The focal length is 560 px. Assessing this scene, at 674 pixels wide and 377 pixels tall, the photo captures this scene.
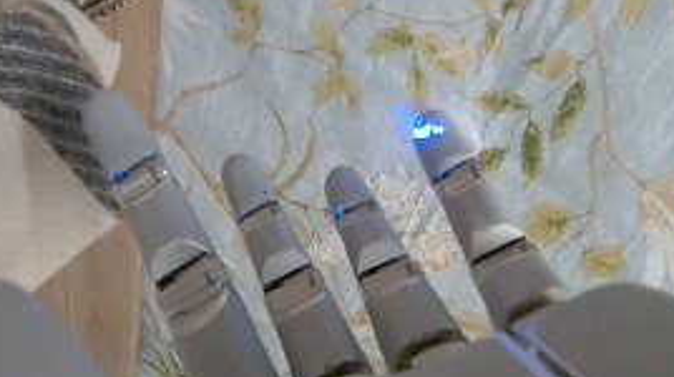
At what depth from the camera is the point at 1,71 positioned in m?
0.167

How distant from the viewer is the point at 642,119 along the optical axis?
0.362 m

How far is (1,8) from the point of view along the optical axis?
19.4 centimetres

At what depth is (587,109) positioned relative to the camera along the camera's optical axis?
37.1 cm

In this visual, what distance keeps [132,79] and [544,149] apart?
0.312m

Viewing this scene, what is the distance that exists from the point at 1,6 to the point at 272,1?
242mm

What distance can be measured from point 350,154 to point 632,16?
0.200 metres

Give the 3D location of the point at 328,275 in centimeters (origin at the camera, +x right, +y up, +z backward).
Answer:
(-1.0, -7.5, -51.3)

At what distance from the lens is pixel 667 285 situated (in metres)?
0.401

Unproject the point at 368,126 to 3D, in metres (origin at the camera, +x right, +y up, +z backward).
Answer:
(0.022, 0.042, -0.431)

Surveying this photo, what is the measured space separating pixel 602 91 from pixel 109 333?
495 millimetres

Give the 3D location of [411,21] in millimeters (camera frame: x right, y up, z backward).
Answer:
(47, 101, -386)

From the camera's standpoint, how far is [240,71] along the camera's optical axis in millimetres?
454

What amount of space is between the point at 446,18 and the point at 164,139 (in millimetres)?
273

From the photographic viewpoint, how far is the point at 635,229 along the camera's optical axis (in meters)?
0.393

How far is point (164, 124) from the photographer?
0.505 m

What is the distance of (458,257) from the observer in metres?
0.453

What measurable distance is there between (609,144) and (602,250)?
0.245 ft
